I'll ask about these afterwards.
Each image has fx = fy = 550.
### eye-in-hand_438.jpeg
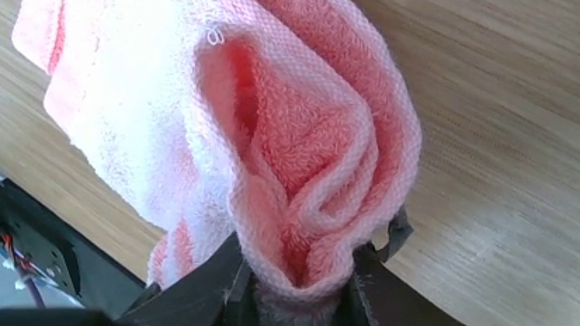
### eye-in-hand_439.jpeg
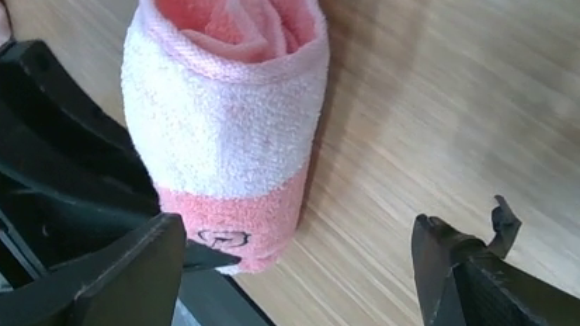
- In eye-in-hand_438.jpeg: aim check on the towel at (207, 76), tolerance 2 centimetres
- nope
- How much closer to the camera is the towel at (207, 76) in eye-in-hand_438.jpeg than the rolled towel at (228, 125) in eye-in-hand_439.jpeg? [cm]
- 4.0 centimetres
